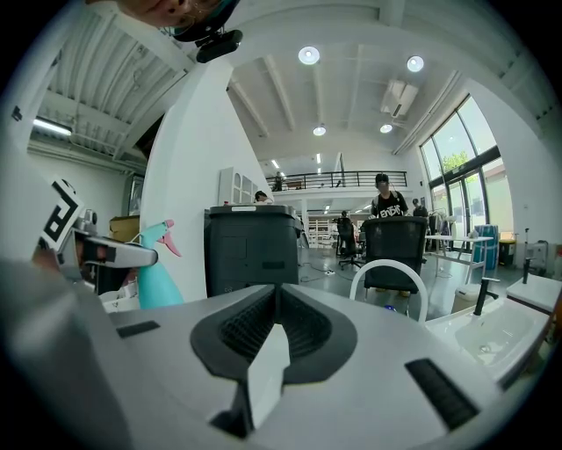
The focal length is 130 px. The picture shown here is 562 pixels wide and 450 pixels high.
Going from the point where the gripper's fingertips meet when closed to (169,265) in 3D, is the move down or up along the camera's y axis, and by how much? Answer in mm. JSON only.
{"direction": "down", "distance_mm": 137}

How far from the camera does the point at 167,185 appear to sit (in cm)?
45.7

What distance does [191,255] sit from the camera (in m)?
0.59

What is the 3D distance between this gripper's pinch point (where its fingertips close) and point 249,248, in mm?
611

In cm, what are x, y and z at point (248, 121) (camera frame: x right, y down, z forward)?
(-129.5, -414.2, 464.7)

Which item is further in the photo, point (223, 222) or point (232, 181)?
point (232, 181)

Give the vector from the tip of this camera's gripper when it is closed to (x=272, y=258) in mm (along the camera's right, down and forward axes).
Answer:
(-34, 142, 581)

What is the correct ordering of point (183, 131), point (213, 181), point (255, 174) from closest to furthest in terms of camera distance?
point (183, 131) → point (213, 181) → point (255, 174)

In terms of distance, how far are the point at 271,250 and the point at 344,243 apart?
7.769ft

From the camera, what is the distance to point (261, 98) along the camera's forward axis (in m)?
3.79

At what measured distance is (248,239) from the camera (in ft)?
2.28

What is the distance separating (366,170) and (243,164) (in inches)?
191.26

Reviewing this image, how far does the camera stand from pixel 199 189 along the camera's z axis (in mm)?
643

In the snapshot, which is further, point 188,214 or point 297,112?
point 297,112

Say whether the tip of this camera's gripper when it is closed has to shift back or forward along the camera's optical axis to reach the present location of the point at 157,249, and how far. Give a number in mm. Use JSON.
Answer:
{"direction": "forward", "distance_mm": 314}

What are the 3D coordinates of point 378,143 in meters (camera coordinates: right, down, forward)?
(4.128, -3.311, 4.379)

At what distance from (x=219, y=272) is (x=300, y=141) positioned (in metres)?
6.04

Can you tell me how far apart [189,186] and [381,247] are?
1524 millimetres

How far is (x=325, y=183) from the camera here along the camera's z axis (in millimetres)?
5531

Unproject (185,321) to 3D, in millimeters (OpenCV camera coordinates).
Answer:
(-47, 49, 48)

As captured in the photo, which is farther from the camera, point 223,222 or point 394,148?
point 394,148

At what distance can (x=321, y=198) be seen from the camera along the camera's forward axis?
208.00 inches

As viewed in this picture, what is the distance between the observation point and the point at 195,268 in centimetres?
59.9

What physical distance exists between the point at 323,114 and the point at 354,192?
10.826 feet

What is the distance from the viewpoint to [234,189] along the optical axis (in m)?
2.01

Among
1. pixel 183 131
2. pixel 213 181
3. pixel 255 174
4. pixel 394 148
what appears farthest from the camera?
pixel 394 148

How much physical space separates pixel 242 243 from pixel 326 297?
0.66m
